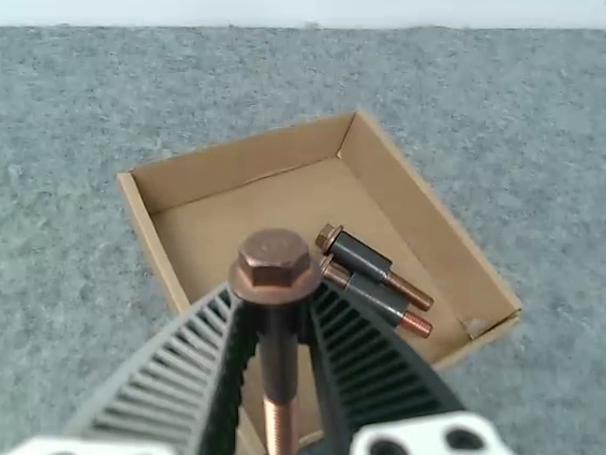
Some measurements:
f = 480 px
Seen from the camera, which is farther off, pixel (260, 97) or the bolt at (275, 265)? pixel (260, 97)
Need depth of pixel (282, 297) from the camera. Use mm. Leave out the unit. 107
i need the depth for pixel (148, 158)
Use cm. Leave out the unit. 31.6
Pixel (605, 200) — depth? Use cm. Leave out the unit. 36.6
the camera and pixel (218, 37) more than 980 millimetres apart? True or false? false
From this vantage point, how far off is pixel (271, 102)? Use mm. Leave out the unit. 374
